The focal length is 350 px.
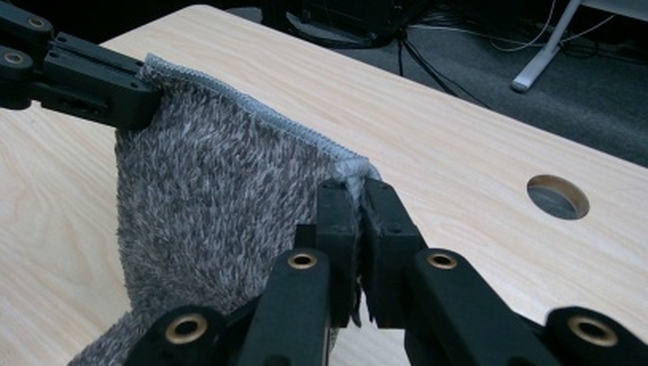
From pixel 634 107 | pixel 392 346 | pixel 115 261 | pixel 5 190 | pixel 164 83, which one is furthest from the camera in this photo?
pixel 634 107

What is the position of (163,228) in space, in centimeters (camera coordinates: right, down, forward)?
(-6.3, 1.8, 13.6)

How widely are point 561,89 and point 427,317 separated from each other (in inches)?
73.58

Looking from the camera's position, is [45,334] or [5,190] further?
[5,190]

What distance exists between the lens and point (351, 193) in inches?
3.60

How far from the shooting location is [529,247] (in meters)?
0.266

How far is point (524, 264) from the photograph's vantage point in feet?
0.840

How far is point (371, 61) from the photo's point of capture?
5.427 ft

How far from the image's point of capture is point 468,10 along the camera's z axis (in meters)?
1.825

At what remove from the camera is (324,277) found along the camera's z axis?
0.062m

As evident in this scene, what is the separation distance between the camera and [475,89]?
1.524 meters

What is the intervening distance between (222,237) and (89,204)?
23.7cm

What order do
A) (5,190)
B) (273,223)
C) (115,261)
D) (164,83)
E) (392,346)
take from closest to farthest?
(273,223)
(164,83)
(392,346)
(115,261)
(5,190)

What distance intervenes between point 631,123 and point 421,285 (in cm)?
184.2

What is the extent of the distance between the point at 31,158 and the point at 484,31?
2.089 m

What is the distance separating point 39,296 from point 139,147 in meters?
0.168

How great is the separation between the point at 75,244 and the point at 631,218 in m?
0.444

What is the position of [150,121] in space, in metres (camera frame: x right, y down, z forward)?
(-0.076, -0.027, 0.150)

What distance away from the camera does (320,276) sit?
6.2cm

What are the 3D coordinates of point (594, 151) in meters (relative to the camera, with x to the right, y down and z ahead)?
(0.265, -0.030, 0.338)

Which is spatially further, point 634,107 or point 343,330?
point 634,107

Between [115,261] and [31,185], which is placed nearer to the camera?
[115,261]

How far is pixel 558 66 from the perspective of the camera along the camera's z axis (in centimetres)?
167.2
